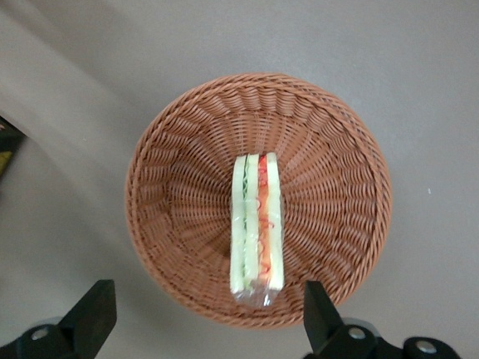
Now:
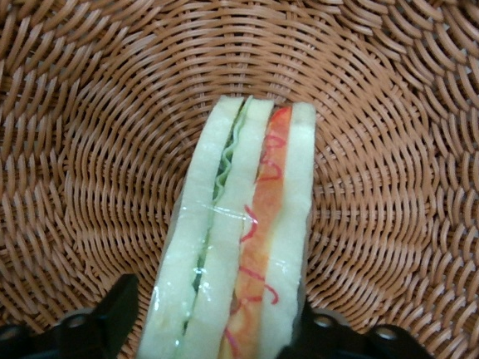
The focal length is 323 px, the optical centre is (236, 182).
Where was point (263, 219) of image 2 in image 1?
[263, 200]
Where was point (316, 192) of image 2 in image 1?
[286, 186]
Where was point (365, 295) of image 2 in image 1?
[325, 229]
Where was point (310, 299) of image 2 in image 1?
[299, 238]
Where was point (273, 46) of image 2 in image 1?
[251, 129]
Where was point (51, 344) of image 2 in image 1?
on the gripper
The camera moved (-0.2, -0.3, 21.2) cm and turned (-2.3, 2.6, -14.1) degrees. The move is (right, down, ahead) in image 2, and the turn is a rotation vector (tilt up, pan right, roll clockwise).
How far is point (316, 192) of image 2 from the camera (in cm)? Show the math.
Same point in image 1: (286, 186)
Lens distortion: small
With the camera's turn undone = (286, 186) rotated by (2.3, -2.6, 14.1) degrees = (270, 183)
Shift in x = 270 - 316 = -46 px
Pixels from centre = 270 - 236 = 34 px
Depth = (focal length * move right - pixels from centre * move ahead) / shift = (323 * (-0.2) - 34 * 21.2) / (-46) = (-64.6 - 720.8) / (-46) = -785.4 / (-46) = 17.1 cm
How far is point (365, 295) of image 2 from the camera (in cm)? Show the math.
Same point in image 1: (325, 229)
Lens distortion: small
With the camera's turn undone = (325, 229) rotated by (2.3, -2.6, 14.1) degrees = (297, 234)
Shift in x = 297 - 365 = -68 px
Pixels from centre = 297 - 236 = 61 px
Depth = (focal length * move right - pixels from centre * move ahead) / shift = (323 * (-0.2) - 61 * 21.2) / (-68) = (-64.6 - 1293.2) / (-68) = -1357.8 / (-68) = 20.0 cm
